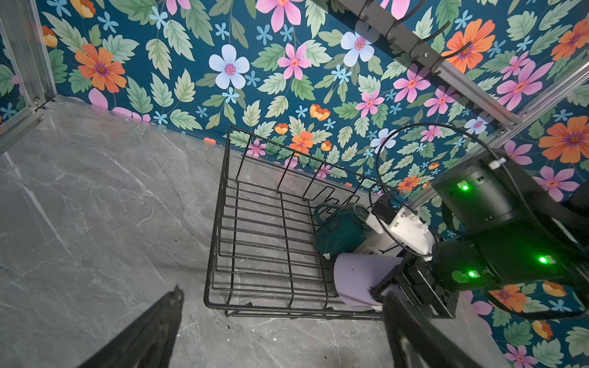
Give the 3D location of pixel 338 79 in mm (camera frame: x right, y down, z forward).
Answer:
(141, -251, 516)

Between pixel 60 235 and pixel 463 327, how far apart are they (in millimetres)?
874

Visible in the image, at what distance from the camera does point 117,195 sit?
0.357 meters

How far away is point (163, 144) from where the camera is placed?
0.476 meters

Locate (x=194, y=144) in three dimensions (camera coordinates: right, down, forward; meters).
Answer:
(-0.222, -0.098, 0.522)

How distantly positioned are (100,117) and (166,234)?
0.309 metres

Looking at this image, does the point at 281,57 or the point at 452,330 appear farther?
the point at 452,330

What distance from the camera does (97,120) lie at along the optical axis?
0.438 m

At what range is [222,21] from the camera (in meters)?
0.411

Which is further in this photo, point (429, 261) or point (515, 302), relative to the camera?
point (515, 302)

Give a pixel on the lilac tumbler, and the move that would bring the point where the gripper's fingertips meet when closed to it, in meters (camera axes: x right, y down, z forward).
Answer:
(360, 274), offset (0.129, 0.085, 0.245)

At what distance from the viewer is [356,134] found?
63.4cm

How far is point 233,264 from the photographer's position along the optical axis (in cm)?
35.3

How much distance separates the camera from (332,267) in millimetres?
466

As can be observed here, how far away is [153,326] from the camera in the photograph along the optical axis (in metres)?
0.081

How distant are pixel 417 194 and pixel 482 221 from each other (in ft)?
2.449

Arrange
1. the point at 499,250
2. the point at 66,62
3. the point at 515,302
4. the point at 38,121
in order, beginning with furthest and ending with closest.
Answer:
the point at 515,302 → the point at 66,62 → the point at 38,121 → the point at 499,250

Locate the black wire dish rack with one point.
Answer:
[261, 223]

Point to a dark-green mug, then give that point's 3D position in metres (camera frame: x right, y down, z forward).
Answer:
(338, 232), at (0.110, 0.086, 0.407)

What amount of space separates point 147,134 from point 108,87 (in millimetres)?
126
